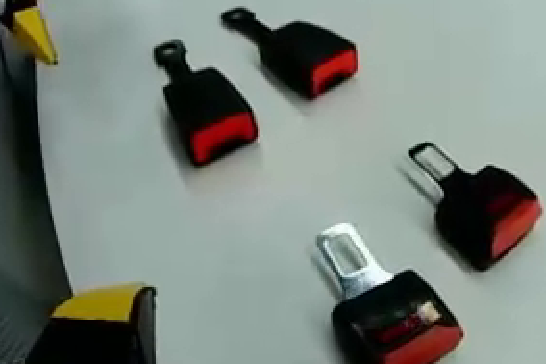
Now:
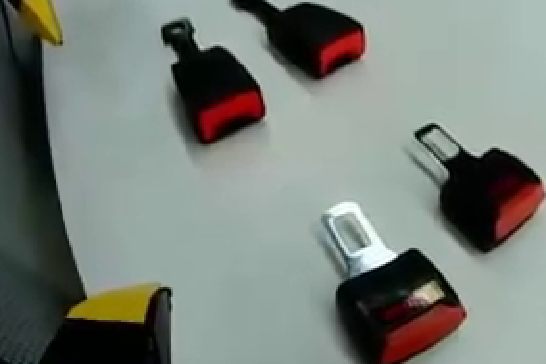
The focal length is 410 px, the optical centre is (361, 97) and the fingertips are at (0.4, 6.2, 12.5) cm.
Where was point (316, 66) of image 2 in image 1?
[308, 86]
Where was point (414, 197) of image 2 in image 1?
[408, 217]
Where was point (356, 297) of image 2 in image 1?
[351, 318]
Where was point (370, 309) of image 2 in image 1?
[365, 330]
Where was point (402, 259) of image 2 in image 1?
[398, 279]
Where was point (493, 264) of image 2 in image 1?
[489, 283]
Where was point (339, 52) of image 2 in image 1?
[331, 72]
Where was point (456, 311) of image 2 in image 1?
[453, 331]
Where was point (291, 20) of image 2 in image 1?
[283, 40]
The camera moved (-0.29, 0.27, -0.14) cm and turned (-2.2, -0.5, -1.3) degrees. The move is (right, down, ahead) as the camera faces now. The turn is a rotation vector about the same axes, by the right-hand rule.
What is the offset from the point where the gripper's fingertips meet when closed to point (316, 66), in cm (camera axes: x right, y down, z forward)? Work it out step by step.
Same point in image 1: (308, 86)
Lens distortion: small
With the camera's turn undone = (308, 86) rotated by (2.2, 0.5, 1.3) degrees = (312, 69)
Parallax in x = 312 - 316 = -4 px, too small to triangulate
Depth by eye ≈ 30.2 cm
Right of the camera = (x - centre x) × depth / focal length = (316 - 361) × 30.2 / 410 = -3.3 cm
Down from the camera = (y - centre y) × depth / focal length = (66 - 97) × 30.2 / 410 = -2.3 cm
Offset = (right, down, depth) - fingertips = (-3.3, -2.3, 30.2) - (0.4, 6.2, 12.5) = (-3.7, -8.5, 17.7) cm
Is that point where the fingertips would close? no
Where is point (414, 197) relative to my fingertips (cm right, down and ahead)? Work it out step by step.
Same point in image 1: (408, 217)
Lens distortion: small
With the camera's turn undone = (408, 217) rotated by (2.2, 0.5, 1.3) degrees = (409, 201)
Parallax in x = 409 - 414 = -5 px, too small to triangulate
Depth by eye ≈ 24.3 cm
Right of the camera ≈ 3.2 cm
Down from the camera ≈ 6.1 cm
Offset = (right, down, depth) - fingertips = (3.2, 6.1, 24.3) - (0.4, 6.2, 12.5) = (2.8, -0.1, 11.8) cm
Is that point where the fingertips would close? no
